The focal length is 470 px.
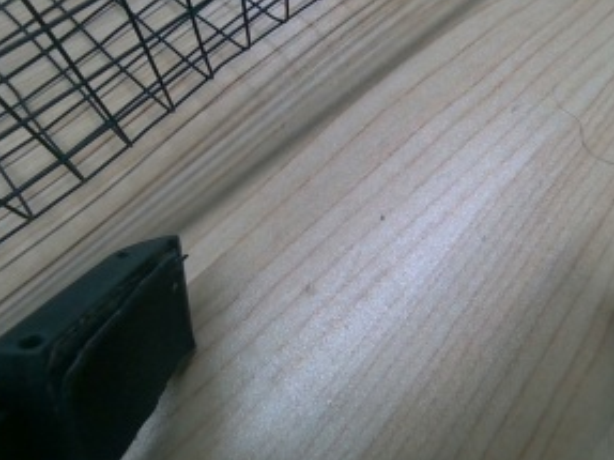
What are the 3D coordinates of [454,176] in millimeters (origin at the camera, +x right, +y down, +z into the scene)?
(37, -13, 112)

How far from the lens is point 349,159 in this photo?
0.385 ft

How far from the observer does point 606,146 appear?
112 millimetres

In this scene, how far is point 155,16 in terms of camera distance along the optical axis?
142 millimetres

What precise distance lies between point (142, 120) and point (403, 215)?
0.073 meters

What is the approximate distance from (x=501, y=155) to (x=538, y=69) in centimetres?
3.2

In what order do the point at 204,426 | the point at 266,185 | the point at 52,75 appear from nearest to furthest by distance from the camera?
the point at 204,426, the point at 266,185, the point at 52,75

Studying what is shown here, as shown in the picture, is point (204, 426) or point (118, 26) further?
point (118, 26)

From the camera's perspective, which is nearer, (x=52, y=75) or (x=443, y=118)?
(x=443, y=118)

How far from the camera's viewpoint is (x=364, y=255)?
106 millimetres

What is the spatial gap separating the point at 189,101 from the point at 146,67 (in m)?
0.019

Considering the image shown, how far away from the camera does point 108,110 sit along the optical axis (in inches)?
4.76

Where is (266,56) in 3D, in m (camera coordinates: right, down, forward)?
(-0.011, -0.049, 0.132)

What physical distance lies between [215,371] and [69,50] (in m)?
0.105

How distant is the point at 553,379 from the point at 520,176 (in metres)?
0.049

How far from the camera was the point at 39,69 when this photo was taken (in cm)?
14.1

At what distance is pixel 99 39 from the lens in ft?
0.468

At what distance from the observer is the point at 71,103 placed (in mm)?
133

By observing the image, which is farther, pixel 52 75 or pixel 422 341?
pixel 52 75

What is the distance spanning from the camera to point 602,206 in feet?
0.344

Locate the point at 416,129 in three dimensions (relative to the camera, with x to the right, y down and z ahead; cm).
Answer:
(2.9, -2.6, 11.9)

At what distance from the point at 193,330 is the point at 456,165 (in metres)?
0.073

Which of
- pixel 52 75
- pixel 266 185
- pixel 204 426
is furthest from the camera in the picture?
pixel 52 75
